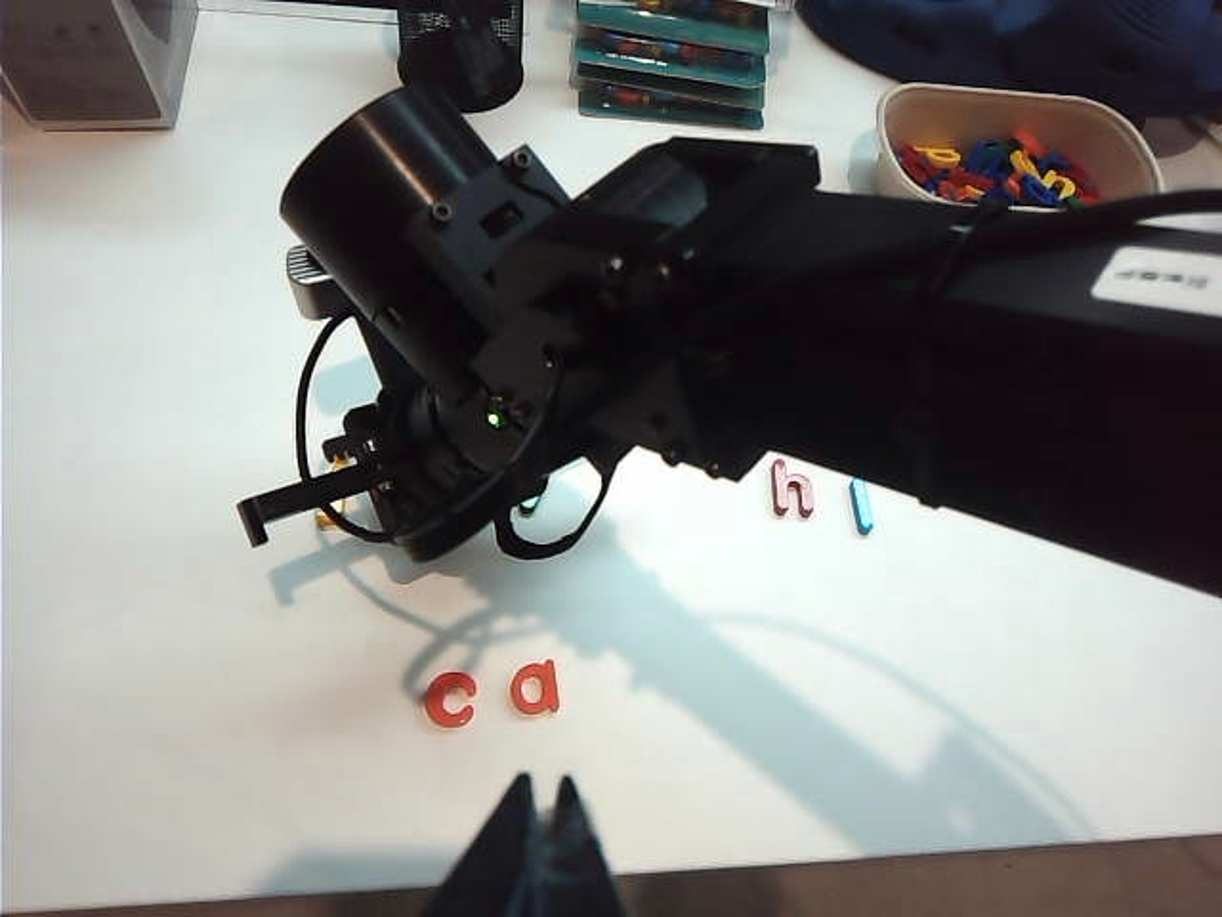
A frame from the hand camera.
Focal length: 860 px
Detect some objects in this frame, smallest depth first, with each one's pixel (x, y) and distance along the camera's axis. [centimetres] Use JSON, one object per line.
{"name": "red letter c", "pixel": [436, 694], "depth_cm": 38.6}
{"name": "red letter a", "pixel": [545, 673], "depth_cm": 39.7}
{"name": "gray box", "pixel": [67, 63], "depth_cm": 47.9}
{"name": "black mesh cup", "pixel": [470, 50], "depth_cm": 55.5}
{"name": "dark blue object", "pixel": [1035, 191], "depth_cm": 57.1}
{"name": "dark blue object", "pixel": [1140, 58], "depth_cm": 57.9}
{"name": "teal plastic package", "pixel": [592, 46], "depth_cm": 58.0}
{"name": "dark blue object", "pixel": [988, 159], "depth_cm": 58.7}
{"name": "teal plastic package", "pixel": [585, 75], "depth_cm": 58.7}
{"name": "beige plastic bin", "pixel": [1095, 136], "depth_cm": 59.4}
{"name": "teal plastic package", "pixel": [602, 100], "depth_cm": 59.4}
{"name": "colorful plastic letter", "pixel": [942, 157], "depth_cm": 59.6}

